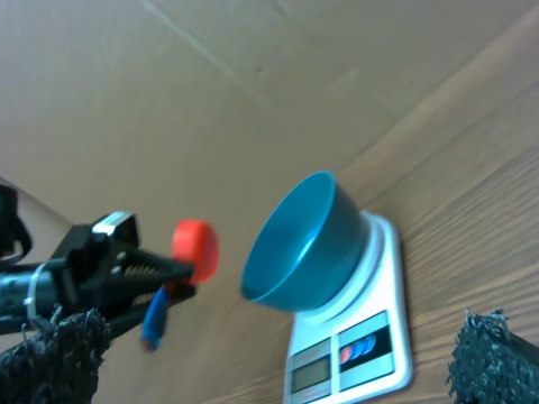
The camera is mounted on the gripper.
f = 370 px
The left-right offset of the white scale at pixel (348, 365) with respect to the end effector is 57 mm to the right.
The left-right offset of the bright blue bowl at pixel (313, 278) with respect to the end effector is 26 mm to the right.
Along where the gripper points, the separation between its tips and the white scale is 163 mm.
The gripper's remaining advance to be level with the bright blue bowl is 204 mm.
